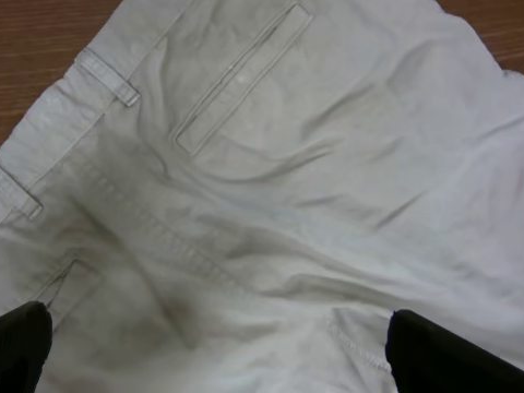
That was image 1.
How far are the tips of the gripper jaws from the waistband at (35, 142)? approximately 232 mm
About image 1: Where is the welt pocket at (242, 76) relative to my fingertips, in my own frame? 17 mm right, 34 mm up, 231 mm forward
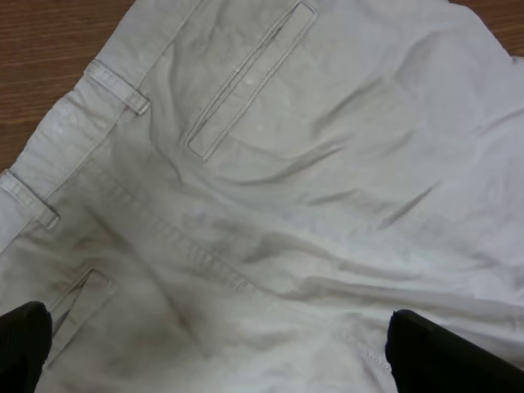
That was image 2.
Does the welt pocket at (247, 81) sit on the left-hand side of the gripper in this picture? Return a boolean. false
